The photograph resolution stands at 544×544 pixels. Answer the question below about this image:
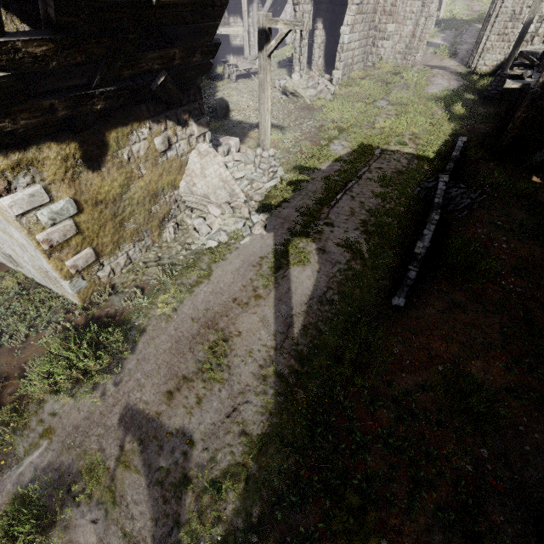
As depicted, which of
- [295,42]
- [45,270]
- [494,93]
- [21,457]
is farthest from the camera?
[295,42]

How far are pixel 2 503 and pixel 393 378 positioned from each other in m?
6.98

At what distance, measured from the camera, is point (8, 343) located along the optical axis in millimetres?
6363

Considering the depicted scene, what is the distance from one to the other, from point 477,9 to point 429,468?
45.8m

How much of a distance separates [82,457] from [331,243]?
723 cm

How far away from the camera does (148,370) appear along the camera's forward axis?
5668 mm

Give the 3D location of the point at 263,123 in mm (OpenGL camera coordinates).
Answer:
(-272, 4993, -9156)

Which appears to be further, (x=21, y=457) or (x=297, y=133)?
(x=297, y=133)

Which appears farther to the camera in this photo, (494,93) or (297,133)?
(494,93)

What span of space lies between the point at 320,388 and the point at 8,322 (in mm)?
7677

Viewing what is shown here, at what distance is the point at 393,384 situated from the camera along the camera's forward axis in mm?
5426

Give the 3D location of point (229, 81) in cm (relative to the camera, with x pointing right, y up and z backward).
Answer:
(-339, 1507, -2148)

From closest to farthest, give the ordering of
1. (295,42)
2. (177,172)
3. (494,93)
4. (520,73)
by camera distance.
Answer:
(177,172)
(520,73)
(494,93)
(295,42)

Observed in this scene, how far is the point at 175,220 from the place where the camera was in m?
8.95

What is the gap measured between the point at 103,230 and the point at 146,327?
2.68 m

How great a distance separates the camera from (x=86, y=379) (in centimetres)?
562

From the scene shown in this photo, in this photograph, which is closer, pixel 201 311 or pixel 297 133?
pixel 201 311

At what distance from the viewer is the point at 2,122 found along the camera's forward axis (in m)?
4.27

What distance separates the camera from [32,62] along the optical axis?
3.90 meters

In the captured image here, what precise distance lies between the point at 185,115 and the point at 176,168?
152 centimetres

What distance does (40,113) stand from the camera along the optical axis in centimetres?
462

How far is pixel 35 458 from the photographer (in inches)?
183

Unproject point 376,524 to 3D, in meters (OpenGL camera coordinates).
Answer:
(1.56, -3.76, -4.04)
